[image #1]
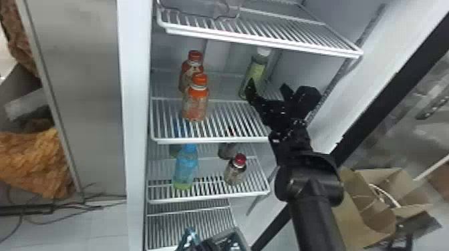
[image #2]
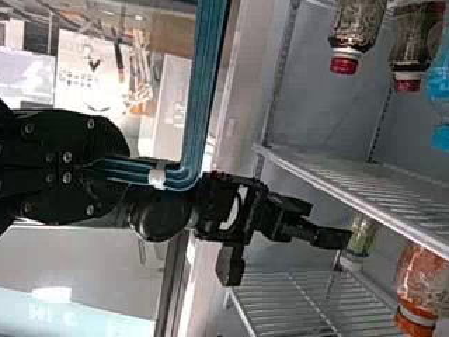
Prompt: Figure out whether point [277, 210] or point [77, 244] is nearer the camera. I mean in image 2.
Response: point [277, 210]

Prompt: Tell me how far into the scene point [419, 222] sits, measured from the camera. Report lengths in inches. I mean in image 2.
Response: 11.8 inches

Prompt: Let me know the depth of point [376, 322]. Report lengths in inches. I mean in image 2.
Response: 23.9 inches

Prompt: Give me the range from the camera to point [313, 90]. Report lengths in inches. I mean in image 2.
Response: 24.5 inches

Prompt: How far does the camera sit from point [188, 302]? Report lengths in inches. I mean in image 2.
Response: 25.8 inches

